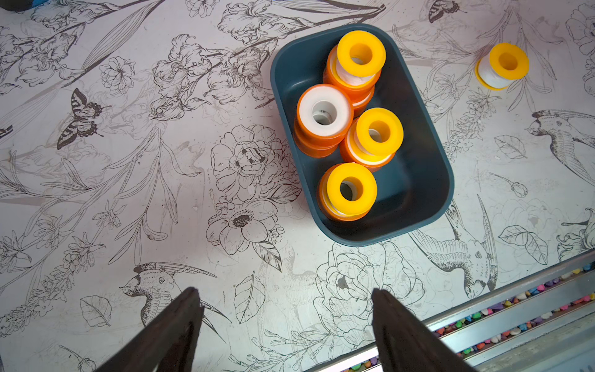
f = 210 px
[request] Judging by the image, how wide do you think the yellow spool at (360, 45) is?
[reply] The width across the yellow spool at (360, 45) works out to 5.9 centimeters.
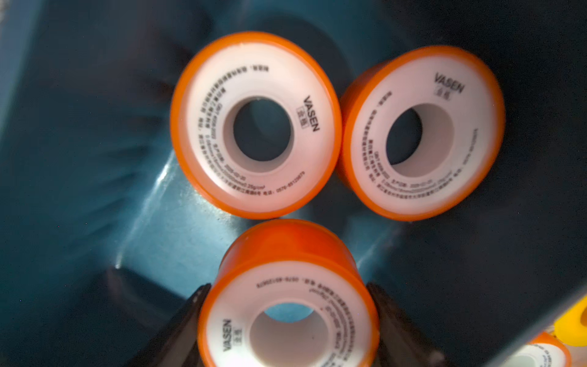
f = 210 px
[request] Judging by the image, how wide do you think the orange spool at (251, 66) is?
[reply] The width across the orange spool at (251, 66) works out to 7.0 centimeters.
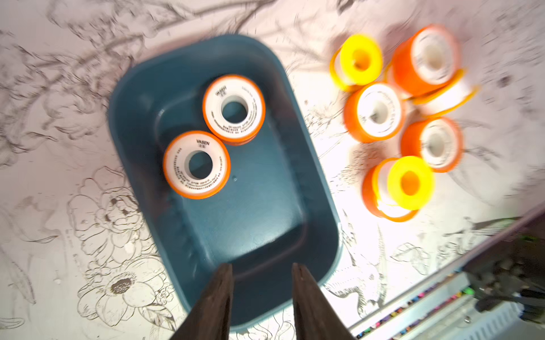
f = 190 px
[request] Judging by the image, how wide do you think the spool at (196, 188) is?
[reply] The width across the spool at (196, 188) works out to 7.0 centimeters.
